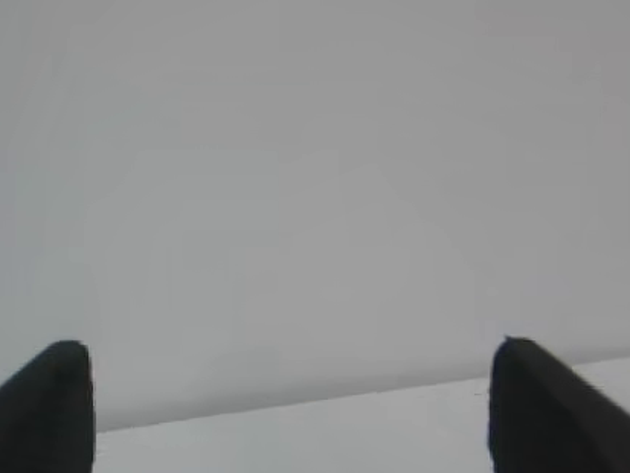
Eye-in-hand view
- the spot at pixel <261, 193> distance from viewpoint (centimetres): 53.2
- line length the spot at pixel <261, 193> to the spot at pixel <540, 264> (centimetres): 28.4
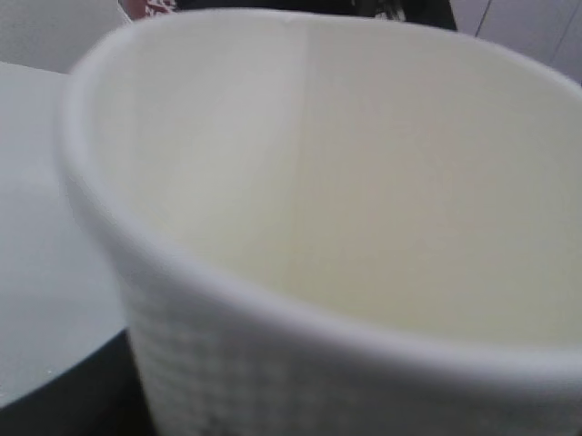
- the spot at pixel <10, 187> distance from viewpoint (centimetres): 32.5
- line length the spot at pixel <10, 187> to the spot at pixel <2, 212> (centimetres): 3.0
